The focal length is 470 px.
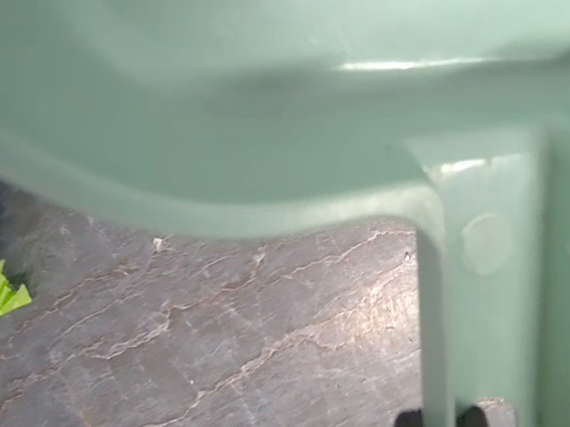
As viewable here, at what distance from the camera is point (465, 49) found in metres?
0.074

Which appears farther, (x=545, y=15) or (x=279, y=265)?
(x=279, y=265)

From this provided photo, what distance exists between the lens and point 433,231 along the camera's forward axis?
62 millimetres

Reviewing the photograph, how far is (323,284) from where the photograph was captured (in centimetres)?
23.4

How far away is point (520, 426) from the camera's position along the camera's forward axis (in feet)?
0.278

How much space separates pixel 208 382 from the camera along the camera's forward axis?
0.839ft

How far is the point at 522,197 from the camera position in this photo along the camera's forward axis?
0.067 metres

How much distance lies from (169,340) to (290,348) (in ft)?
0.182

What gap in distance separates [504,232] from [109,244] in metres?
0.207

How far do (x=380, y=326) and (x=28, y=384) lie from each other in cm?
16.3

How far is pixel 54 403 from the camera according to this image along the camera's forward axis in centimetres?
27.0

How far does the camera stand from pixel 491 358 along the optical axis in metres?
0.078

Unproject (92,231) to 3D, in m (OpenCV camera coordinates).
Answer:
(-0.079, 0.006, 0.247)

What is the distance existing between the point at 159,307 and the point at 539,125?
213 millimetres

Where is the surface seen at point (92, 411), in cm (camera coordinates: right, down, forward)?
(-8.3, 8.5, 26.9)

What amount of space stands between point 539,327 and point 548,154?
30 millimetres

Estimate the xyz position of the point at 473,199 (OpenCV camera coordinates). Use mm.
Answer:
(28, -2, 67)

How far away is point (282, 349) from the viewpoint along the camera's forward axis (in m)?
0.245

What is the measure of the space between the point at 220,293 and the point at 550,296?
186 mm
